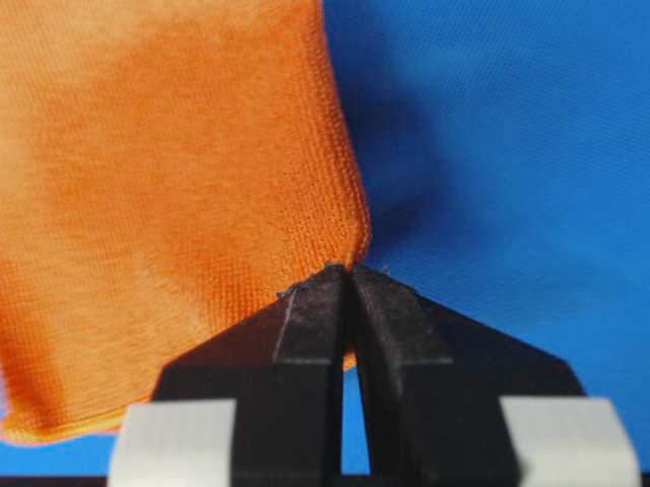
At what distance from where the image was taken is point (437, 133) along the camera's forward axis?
0.703 feet

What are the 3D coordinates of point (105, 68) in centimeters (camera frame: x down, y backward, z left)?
(-5.4, -19.3, 6.3)

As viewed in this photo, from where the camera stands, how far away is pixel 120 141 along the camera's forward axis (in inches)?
7.64

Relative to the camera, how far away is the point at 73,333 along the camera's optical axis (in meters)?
0.198

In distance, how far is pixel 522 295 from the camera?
219 mm

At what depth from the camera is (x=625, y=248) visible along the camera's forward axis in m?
0.215

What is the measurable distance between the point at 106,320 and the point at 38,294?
2.2 centimetres

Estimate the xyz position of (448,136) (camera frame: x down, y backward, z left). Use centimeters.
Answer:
(-3.8, -21.4, -4.1)

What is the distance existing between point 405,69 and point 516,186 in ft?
0.171

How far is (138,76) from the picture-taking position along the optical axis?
193 mm

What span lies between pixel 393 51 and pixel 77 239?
0.114 m

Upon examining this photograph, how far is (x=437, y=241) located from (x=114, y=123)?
4.25 inches

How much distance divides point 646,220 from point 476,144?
0.061 metres

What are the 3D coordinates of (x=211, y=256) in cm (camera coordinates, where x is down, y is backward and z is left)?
(0.1, -19.5, 3.2)

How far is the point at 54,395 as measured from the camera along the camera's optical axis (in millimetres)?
198

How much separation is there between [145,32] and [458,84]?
9.8 centimetres

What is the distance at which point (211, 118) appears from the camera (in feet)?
0.634

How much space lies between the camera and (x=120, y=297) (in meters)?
0.197
